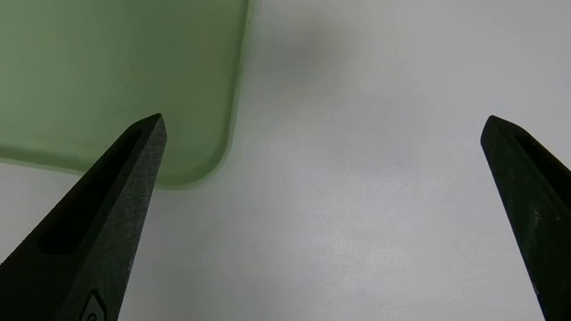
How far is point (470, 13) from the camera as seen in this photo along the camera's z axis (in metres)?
0.247

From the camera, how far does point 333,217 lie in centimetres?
26.2

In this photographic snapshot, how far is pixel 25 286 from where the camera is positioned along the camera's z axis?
0.216 feet

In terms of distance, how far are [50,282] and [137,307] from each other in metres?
0.222

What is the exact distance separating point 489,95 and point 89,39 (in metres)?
0.245

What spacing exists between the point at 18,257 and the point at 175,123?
0.612 ft

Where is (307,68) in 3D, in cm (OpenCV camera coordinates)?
(1.3, -5.6, 25.0)

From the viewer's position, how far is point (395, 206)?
10.32 inches

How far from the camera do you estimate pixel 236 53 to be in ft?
0.810

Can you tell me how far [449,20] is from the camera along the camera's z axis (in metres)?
0.248

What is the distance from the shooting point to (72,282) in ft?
0.220

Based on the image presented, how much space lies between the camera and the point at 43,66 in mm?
245

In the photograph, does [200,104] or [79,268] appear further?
[200,104]

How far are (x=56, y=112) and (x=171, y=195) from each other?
0.086 m

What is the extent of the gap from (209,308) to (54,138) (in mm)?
143

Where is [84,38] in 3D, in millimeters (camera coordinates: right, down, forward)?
(-120, -73, 244)

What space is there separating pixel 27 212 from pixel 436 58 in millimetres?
270

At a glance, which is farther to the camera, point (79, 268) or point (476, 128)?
point (476, 128)

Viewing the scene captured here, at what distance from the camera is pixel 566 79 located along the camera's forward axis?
25.4cm

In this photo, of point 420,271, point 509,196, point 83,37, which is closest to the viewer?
point 509,196

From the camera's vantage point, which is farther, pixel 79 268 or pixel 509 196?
pixel 509 196

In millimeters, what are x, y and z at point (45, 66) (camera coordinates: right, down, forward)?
(-143, -57, 245)

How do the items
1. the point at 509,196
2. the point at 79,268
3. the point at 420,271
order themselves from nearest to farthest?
the point at 79,268 → the point at 509,196 → the point at 420,271
